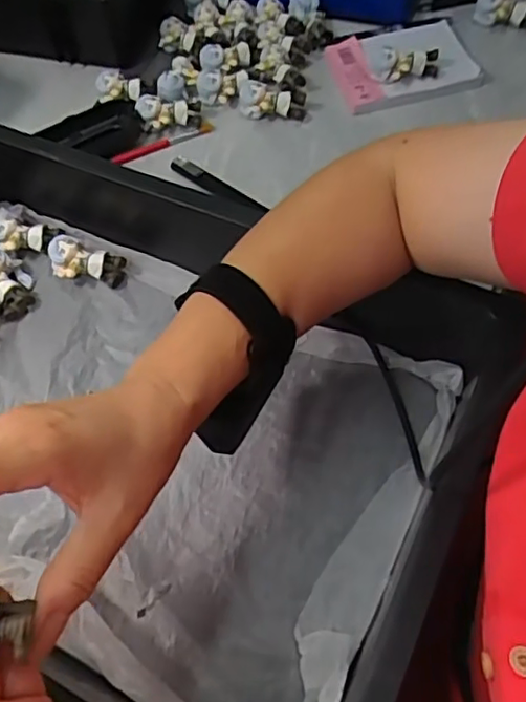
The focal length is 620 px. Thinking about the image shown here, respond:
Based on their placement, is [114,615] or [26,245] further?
[26,245]

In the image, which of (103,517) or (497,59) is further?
(497,59)

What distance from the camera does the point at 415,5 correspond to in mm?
588

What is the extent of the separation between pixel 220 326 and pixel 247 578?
0.531 feet

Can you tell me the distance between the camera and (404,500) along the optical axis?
0.397 meters

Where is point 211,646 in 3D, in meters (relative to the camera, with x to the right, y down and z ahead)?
(-0.029, 0.168, 0.358)

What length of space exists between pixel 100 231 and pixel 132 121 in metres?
0.133

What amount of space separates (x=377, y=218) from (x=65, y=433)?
196 millimetres

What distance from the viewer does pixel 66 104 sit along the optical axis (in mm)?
611

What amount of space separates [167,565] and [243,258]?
0.195m

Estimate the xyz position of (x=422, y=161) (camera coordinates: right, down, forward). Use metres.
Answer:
(0.087, -0.104, 0.339)

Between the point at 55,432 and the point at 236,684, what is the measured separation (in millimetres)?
194

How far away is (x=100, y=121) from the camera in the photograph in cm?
58.1

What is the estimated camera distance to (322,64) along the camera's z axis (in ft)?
1.883

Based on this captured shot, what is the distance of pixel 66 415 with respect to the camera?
262mm

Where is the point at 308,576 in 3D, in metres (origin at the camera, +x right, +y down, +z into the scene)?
(0.028, 0.136, 0.380)

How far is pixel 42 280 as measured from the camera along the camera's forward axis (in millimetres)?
514

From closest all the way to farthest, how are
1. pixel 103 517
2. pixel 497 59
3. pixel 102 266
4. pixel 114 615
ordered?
pixel 103 517 < pixel 114 615 < pixel 102 266 < pixel 497 59

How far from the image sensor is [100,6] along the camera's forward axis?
0.558 meters

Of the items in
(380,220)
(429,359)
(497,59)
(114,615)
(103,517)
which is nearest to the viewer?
(103,517)

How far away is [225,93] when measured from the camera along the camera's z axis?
1.891 feet

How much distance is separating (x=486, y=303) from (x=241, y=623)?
24.0 centimetres

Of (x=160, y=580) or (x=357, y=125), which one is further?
(x=357, y=125)
